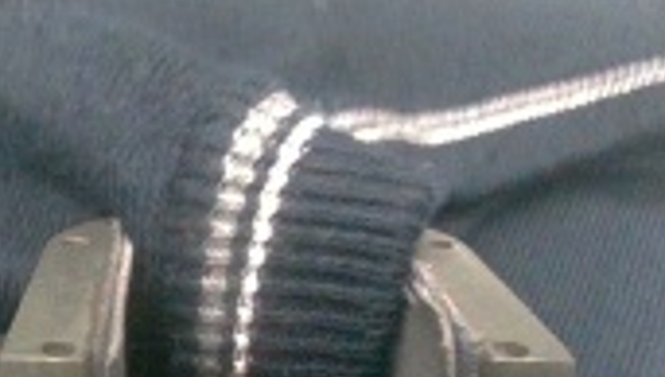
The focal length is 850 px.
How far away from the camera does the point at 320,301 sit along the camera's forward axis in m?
0.097

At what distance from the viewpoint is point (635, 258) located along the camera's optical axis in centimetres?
17.7

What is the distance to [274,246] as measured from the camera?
9.7 centimetres

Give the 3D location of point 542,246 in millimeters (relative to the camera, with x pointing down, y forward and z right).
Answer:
(12, 173, 40)

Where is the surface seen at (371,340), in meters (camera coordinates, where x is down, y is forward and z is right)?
(0.017, 0.097, 0.004)

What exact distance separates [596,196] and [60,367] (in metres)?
0.136

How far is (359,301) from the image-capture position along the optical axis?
0.318 ft

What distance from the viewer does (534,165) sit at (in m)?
0.176

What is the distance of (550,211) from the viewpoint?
0.178m

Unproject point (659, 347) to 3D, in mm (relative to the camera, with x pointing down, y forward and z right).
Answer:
(29, 164, 58)

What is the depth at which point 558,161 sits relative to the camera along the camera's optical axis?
0.584 ft

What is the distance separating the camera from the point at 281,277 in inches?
3.82

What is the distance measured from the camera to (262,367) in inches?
3.81
